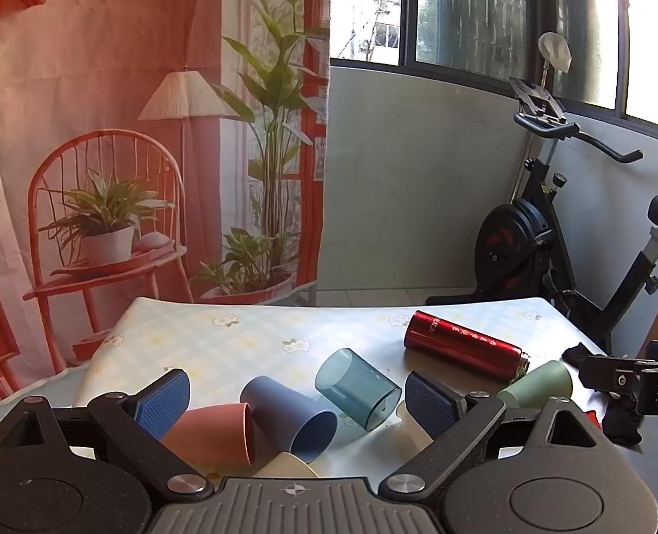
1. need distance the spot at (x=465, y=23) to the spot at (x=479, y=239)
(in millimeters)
1072 millimeters
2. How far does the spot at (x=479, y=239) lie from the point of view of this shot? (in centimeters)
161.2 centimeters
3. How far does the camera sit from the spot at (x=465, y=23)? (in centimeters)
145.1 centimeters
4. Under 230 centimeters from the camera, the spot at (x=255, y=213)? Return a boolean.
true
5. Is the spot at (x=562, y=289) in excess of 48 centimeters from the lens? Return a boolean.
true
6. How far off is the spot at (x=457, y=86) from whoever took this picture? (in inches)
56.0 inches
